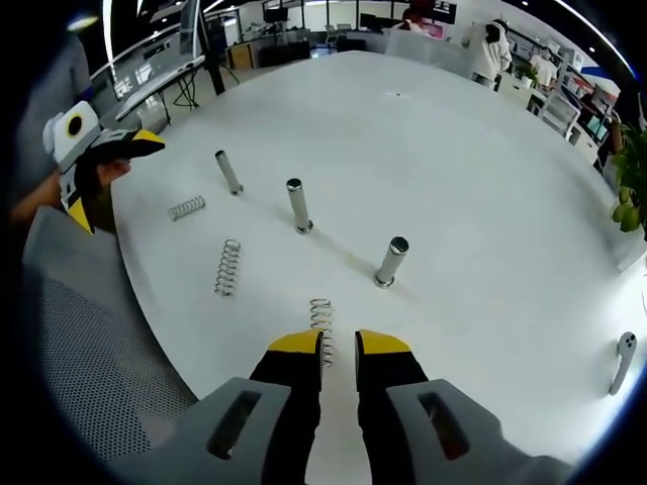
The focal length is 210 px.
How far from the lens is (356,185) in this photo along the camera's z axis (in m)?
0.227

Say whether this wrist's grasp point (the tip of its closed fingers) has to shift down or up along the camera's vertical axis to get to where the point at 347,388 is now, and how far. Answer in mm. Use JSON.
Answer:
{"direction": "down", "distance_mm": 46}

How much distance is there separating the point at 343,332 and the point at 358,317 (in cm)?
1.6

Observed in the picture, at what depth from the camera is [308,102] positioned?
0.364m

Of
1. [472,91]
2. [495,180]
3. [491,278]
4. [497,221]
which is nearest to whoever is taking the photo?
[491,278]

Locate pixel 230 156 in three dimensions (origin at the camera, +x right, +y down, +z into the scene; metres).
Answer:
(-0.150, -0.120, 0.274)

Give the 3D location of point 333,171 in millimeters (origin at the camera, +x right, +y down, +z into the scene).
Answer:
(0, -77, 241)

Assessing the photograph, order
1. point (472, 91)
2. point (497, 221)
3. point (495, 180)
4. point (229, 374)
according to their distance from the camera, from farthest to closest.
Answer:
point (472, 91), point (495, 180), point (497, 221), point (229, 374)

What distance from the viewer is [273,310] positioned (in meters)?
0.158

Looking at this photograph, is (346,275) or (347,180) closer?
(346,275)

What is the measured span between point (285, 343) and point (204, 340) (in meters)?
0.109

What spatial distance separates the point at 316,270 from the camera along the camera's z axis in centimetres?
17.6

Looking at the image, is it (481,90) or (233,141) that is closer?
(233,141)

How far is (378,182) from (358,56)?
35.38 inches

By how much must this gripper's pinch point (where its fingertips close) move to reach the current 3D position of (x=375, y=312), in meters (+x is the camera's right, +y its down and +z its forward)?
(0.029, -0.004, 0.029)

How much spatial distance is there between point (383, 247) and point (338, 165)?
12.0 cm

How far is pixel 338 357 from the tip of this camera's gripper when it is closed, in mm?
27

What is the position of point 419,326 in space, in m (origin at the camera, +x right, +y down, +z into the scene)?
(0.067, 0.069, 0.146)

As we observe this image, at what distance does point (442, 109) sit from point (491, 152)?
0.514 ft

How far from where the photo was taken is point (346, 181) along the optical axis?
0.231 m

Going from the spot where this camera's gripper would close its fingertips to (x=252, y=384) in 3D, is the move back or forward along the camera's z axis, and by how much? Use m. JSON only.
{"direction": "back", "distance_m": 0.070}

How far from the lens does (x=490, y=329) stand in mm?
135

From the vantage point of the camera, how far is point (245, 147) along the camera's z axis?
28.5 cm

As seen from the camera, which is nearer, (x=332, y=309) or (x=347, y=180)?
(x=332, y=309)

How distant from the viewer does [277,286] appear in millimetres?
169

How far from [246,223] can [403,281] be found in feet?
0.523

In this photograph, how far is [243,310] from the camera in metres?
0.157
